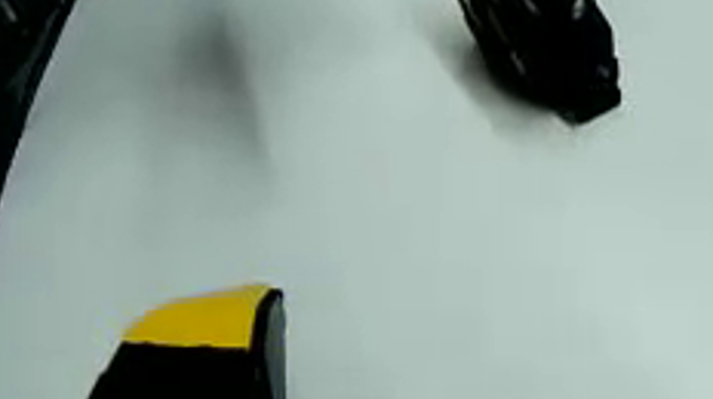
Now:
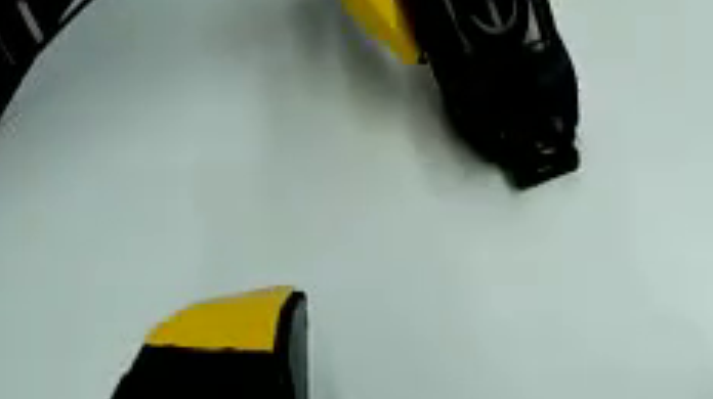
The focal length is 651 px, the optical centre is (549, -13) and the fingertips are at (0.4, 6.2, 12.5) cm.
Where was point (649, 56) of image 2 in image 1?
[629, 57]
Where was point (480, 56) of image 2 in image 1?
[541, 28]
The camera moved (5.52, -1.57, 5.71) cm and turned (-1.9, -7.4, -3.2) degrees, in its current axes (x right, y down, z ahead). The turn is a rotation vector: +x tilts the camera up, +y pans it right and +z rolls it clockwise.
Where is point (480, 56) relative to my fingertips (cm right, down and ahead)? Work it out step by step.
In image 1: (541, 28)
Lens distortion: small
Without the rotation = (541, 28) rotated by (1.9, 7.4, 3.2) degrees = (624, 8)
Shift in x = 624 - 480 = 144 px
Pixels from centre = 624 - 549 = 75 px
Depth = (focal length * move right - pixels from centre * move ahead) / shift = (651 * 5.52 - 75 * 5.71) / 144 = (3593.52 - 428.25) / 144 = 3165.27 / 144 = 22.0 cm
Right of the camera = (x - centre x) * depth / focal length = (480 - 549) * 22.0 / 651 = -2.3 cm
Down from the camera = (y - centre y) * depth / focal length = (56 - (-13)) * 22.0 / 651 = 2.3 cm
Offset = (right, down, depth) - fingertips = (-2.3, 2.3, 22.0) - (0.4, 6.2, 12.5) = (-2.7, -3.9, 9.5) cm
Would the fingertips close on that exact spot? no
